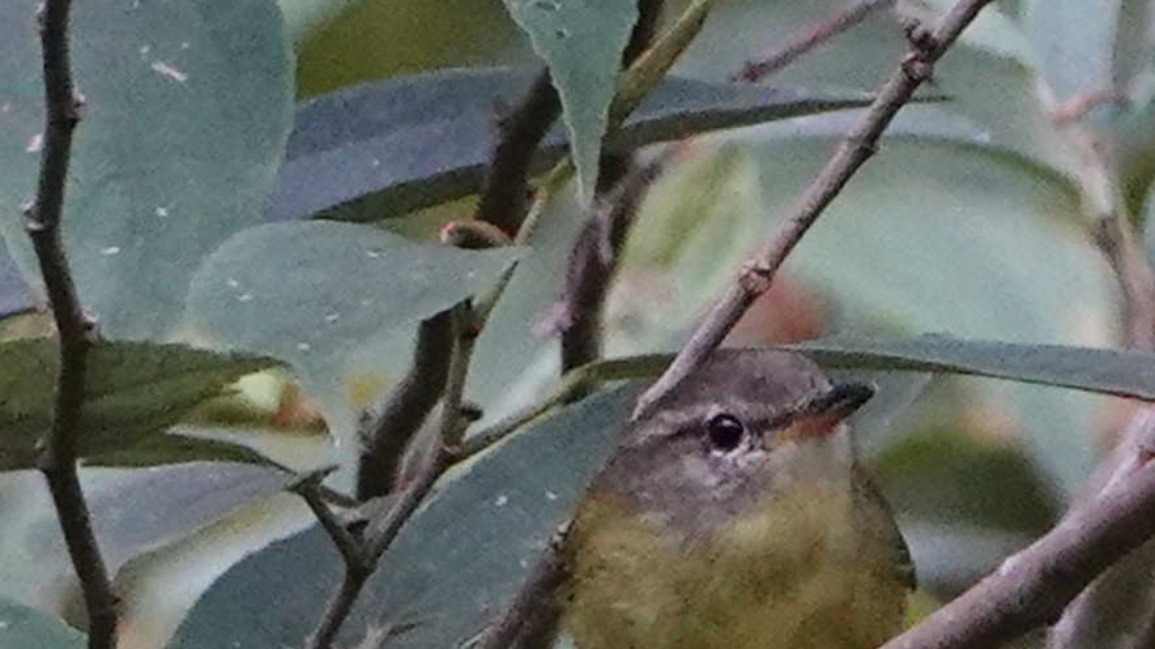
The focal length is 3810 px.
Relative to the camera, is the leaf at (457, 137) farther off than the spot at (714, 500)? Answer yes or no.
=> No.
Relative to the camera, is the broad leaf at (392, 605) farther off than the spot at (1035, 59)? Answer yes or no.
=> No.
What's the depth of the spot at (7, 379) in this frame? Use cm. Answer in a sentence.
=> The spot at (7, 379) lies at roughly 39.2 cm from the camera.
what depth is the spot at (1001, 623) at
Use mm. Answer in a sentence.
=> The depth of the spot at (1001, 623) is 415 mm.
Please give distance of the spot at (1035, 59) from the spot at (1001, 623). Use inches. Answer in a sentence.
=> distance from the spot at (1035, 59) to the spot at (1001, 623) is roughly 10.4 in
